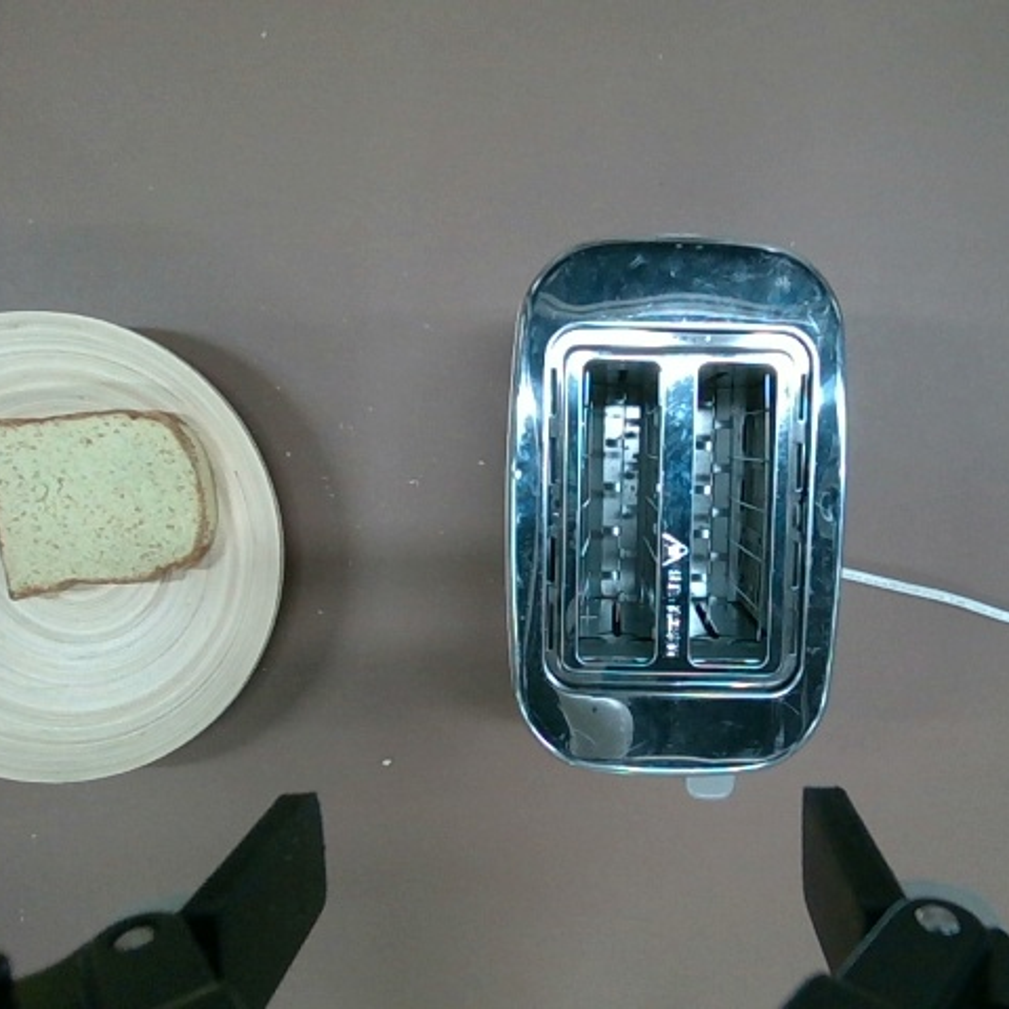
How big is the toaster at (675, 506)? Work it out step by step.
Actual size ≈ 24.9 cm
Edges: (675, 238), (675, 772)
Size in pixels = 772 - 238 = 534 px
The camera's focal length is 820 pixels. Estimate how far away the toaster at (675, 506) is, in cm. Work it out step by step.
Depth = focal length × actual size / size in pixels = 820 × 24.9 / 534 = 38.2 cm
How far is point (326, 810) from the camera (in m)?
0.57
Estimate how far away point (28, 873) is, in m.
0.57
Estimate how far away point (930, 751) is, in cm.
56.5
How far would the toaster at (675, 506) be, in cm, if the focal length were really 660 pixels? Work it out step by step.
Depth = focal length × actual size / size in pixels = 660 × 24.9 / 534 = 30.8 cm
